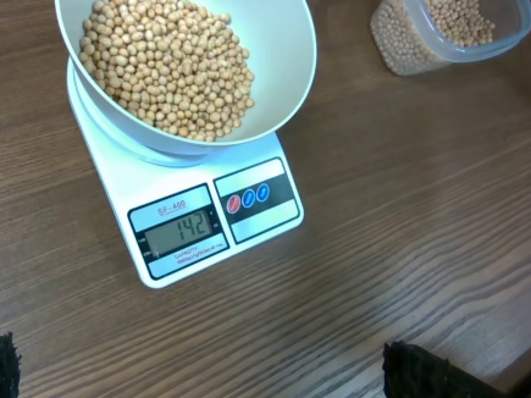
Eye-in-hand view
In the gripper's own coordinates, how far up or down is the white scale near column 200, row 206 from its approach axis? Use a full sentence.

For the arm to point straight at the white scale near column 200, row 206, its up/down shift in the gripper's own frame is 2.1 inches down.

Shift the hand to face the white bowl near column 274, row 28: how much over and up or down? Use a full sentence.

The end effector points straight at the white bowl after shifting 1.9 inches to the right and 2.8 inches up.

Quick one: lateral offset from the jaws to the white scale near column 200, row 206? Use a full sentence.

Taken left-right from the claw, the white scale is located 0.3 inches to the left.

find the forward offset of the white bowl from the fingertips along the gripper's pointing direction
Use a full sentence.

To be level with the white bowl, the gripper must still advance 10.2 inches.

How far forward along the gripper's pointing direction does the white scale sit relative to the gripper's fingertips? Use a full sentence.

The white scale lies ahead of the gripper tips, along the gripper axis, by 8.3 inches.

